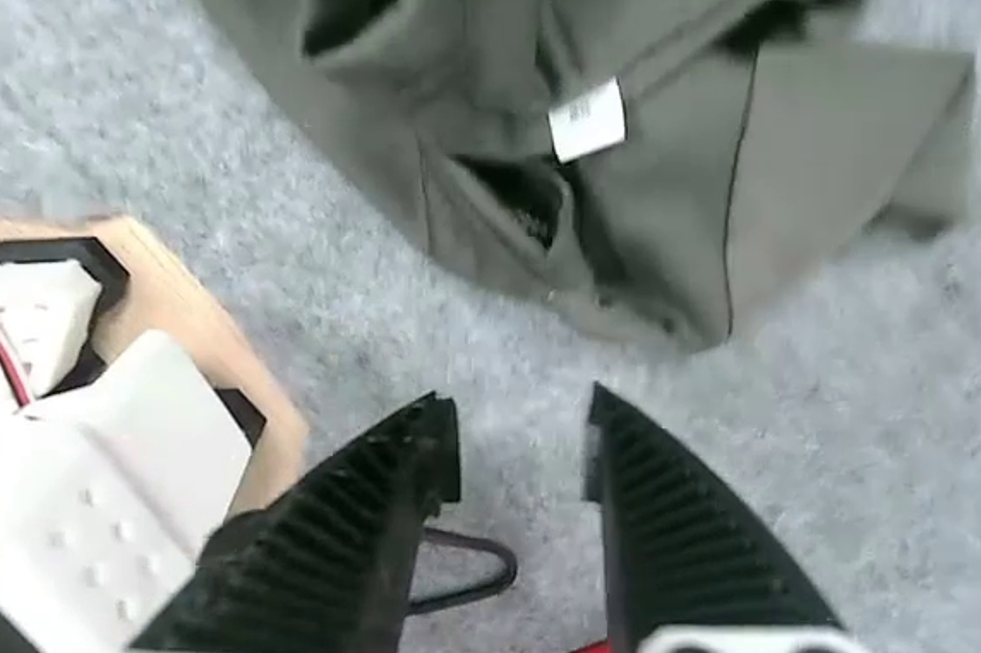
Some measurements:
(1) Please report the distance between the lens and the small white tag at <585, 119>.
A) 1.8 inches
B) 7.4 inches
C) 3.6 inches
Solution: B
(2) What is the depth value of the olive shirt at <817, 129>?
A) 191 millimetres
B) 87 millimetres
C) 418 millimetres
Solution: A
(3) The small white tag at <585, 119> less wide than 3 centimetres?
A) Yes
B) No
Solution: A
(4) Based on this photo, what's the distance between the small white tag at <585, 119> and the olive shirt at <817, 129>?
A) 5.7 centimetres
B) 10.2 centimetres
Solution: A
